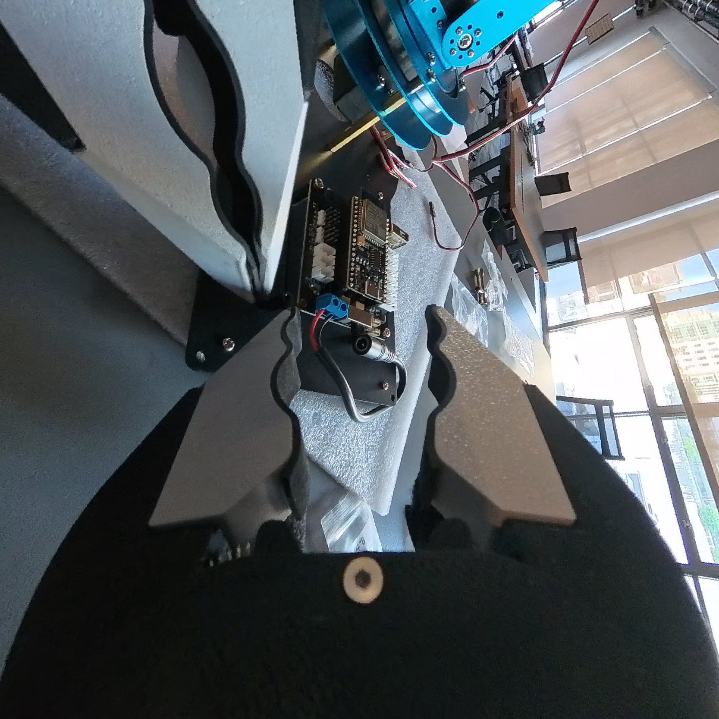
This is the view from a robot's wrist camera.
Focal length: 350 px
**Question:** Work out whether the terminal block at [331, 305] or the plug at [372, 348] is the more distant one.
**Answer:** The plug

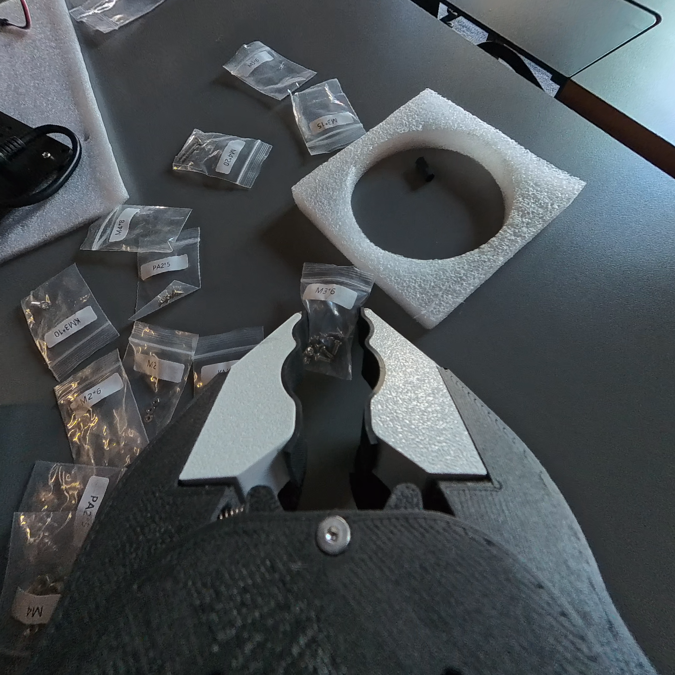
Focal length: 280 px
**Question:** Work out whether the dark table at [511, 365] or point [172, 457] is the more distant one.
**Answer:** The dark table at [511, 365]

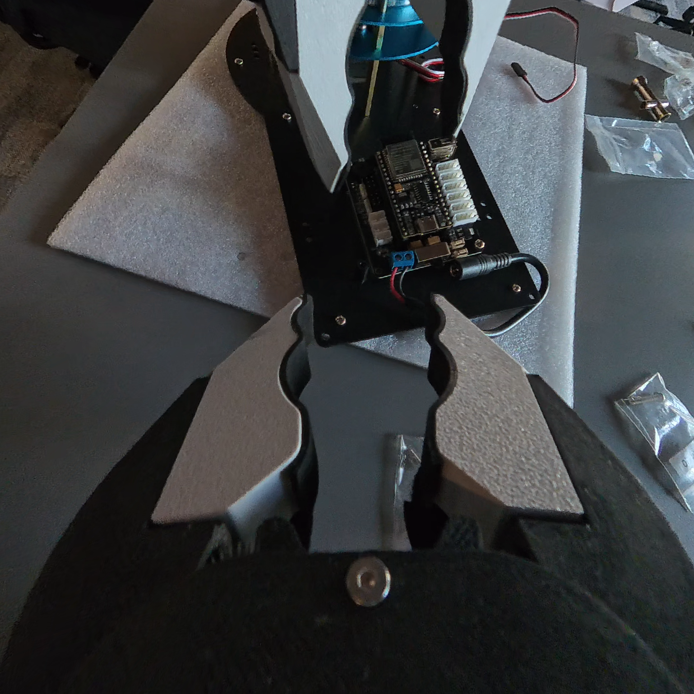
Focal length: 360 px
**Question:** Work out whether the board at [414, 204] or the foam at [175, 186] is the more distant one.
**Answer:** The foam

